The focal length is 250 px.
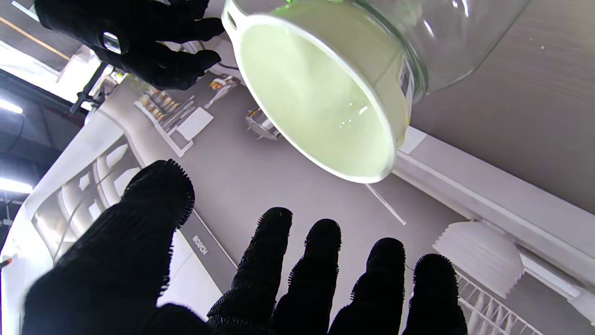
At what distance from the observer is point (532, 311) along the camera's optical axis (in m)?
0.331

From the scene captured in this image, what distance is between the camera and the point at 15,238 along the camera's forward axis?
75.8 centimetres

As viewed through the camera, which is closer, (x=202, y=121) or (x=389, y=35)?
(x=389, y=35)

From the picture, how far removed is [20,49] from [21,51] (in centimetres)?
1.9

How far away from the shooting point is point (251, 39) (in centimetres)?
13.3

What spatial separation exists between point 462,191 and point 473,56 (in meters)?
0.357

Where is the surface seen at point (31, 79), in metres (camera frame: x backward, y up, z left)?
(-2.235, 0.882, 2.325)

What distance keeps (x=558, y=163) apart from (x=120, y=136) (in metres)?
0.962

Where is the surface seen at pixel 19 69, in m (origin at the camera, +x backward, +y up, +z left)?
(-2.156, 0.939, 2.352)

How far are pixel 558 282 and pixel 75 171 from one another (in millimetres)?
1110

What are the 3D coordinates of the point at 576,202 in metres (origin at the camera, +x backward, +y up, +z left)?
(-0.352, -0.035, -0.405)

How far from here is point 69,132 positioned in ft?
8.549

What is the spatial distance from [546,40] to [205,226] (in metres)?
0.558

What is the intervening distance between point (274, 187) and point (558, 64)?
16.70 inches

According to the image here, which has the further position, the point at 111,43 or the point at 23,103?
the point at 23,103

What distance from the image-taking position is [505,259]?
0.360m

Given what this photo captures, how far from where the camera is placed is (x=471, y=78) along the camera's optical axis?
305 millimetres

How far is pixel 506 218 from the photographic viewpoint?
0.382 m

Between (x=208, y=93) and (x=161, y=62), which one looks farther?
(x=208, y=93)

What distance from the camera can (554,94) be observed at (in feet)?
0.804

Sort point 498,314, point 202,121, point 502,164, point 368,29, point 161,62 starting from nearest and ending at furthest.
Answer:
point 368,29, point 161,62, point 498,314, point 502,164, point 202,121

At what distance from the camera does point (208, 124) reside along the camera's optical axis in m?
0.658

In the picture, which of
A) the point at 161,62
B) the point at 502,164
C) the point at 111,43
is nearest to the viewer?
the point at 111,43
